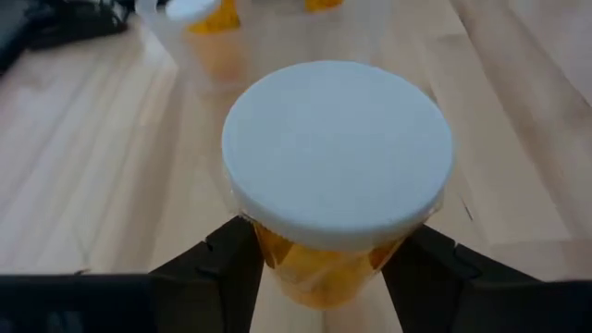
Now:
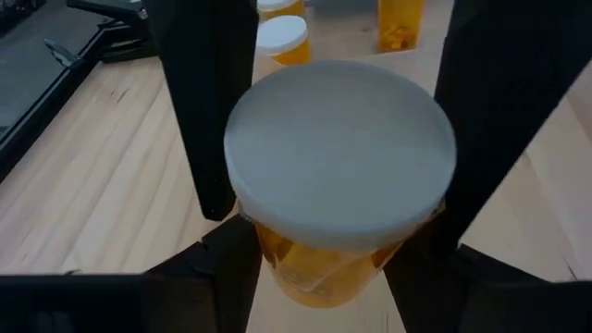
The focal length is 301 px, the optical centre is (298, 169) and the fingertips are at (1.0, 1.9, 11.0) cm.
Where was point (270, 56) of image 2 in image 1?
[188, 28]
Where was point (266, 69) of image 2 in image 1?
[188, 40]
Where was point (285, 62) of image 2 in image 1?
[205, 30]
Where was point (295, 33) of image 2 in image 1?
[209, 2]
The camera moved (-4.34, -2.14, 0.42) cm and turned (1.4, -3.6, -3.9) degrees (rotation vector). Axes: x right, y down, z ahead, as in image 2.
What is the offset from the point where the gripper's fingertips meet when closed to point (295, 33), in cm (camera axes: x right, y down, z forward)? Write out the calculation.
Same point in image 1: (209, 2)
Lens distortion: small
With the camera's turn undone = (209, 2) rotated by (-1.4, 3.6, 3.9) degrees = (241, 9)
Disparity in x = 241 - 295 = -54 px
Pixels from centre = 241 - 298 = -57 px
Depth = (focal length * move right - pixels from centre * move ahead) / disparity = (301 * (-4.34) - (-57) * 0.42) / (-54) = (-1306.34 - (-23.94)) / (-54) = -1282.4 / (-54) = 23.7 cm
Right of the camera = (x - centre x) * depth / focal length = (295 - 298) * 23.7 / 301 = -0.2 cm
Down from the camera = (y - centre y) * depth / focal length = (33 - 169) * 23.7 / 301 = -10.7 cm
Offset = (right, down, depth) - fingertips = (-0.2, -10.7, 23.7) - (1.0, 1.9, 11.0) = (-1.2, -12.6, 12.7) cm
Between the fingers? no
